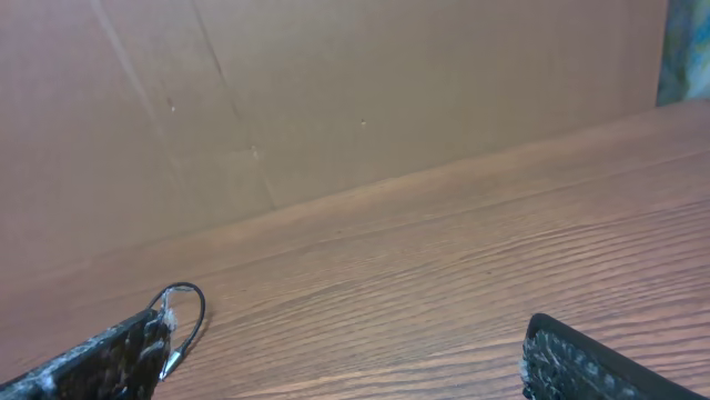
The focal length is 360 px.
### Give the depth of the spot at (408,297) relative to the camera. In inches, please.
Roughly 14.2 inches

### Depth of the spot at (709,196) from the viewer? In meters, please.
Roughly 0.361 meters

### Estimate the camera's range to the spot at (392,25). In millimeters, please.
Roughly 533 millimeters

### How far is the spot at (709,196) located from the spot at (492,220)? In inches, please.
Roughly 8.2 inches

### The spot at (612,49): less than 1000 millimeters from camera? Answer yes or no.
Yes

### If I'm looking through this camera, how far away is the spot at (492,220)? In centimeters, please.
Roughly 43.3 centimeters

